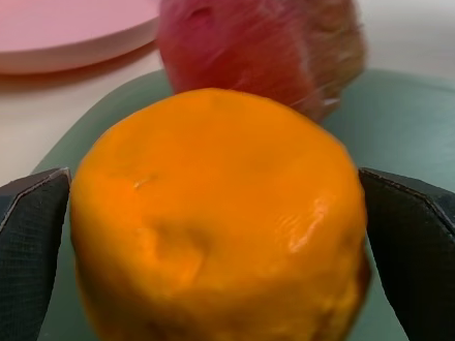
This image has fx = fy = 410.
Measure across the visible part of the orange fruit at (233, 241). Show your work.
Actual span ≈ 5.6 cm
Edges: (72, 241), (365, 241)
Span in the image = 365 − 72 = 293 px
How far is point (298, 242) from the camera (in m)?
0.065
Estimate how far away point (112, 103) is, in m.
0.207
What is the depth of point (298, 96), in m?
0.123
